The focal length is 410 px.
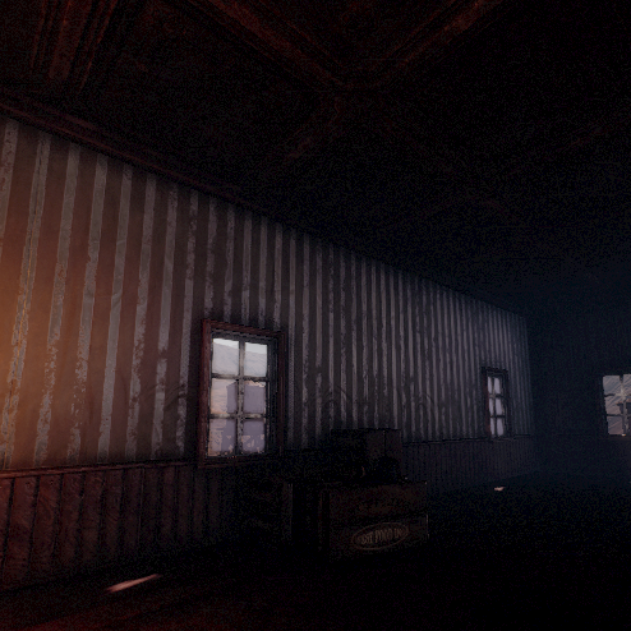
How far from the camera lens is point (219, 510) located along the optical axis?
4.15 metres

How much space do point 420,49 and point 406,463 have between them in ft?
17.1

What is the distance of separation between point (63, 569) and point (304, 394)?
2.85m

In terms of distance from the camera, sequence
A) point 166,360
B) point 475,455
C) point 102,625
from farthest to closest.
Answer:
point 475,455, point 166,360, point 102,625

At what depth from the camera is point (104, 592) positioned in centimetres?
296

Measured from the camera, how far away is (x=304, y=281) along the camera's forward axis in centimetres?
556

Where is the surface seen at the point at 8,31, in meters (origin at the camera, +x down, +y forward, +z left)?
(-1.98, 3.30, 2.14)

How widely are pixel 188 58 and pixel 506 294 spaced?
763 centimetres

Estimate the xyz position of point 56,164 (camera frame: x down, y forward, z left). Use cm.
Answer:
(-131, 400, 227)

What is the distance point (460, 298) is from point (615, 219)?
3047 millimetres

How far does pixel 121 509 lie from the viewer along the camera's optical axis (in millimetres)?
3639

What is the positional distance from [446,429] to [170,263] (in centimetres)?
525

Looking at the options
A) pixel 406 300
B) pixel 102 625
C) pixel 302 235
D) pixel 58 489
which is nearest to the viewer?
pixel 102 625

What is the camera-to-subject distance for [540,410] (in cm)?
926

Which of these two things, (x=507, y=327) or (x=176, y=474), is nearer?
(x=176, y=474)

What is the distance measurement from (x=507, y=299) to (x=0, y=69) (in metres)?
8.98

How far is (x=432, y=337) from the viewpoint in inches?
284

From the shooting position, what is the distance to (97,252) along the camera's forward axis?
13.3 ft

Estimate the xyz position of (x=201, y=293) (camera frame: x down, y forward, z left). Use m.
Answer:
(-0.22, 4.60, 1.22)

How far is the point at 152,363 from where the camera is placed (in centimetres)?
412

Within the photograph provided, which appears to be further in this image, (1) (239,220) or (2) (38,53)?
(1) (239,220)

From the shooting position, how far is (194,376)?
4350 mm

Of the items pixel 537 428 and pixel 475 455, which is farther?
pixel 537 428
